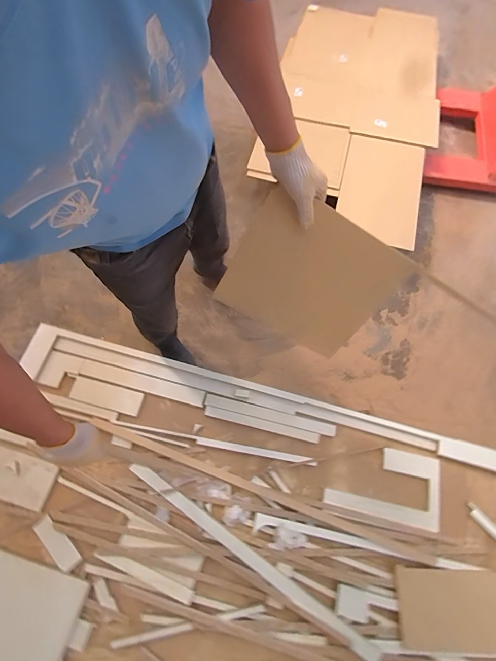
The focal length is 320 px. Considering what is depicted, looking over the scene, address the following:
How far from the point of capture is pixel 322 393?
1.312 meters

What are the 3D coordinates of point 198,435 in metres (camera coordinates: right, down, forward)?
(-0.172, 0.366, 1.101)

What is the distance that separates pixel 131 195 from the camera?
34.1 cm

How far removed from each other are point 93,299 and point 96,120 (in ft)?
4.394

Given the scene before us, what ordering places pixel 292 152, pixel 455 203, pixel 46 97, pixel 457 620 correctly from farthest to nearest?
pixel 455 203 → pixel 457 620 → pixel 292 152 → pixel 46 97

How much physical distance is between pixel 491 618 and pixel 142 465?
44.70 inches

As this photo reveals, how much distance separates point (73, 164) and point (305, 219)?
0.426 meters

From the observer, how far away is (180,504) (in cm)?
102.2

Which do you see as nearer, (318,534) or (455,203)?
(318,534)

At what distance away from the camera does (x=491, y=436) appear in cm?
123.5

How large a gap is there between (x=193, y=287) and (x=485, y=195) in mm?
1597

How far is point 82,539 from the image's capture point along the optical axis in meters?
0.975

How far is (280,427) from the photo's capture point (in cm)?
112.9

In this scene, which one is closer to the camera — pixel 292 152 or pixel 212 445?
pixel 292 152

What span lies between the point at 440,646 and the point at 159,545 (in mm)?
857

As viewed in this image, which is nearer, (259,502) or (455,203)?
(259,502)

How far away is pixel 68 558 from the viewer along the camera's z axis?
977mm

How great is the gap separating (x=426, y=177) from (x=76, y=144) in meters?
1.823

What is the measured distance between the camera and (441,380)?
1328 millimetres

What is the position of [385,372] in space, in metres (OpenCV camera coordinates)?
(0.583, 0.178, 1.346)

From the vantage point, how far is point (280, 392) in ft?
3.864

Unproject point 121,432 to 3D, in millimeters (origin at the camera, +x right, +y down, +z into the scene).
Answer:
(-434, 349, 1086)

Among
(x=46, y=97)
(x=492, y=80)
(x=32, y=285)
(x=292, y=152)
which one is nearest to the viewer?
(x=46, y=97)
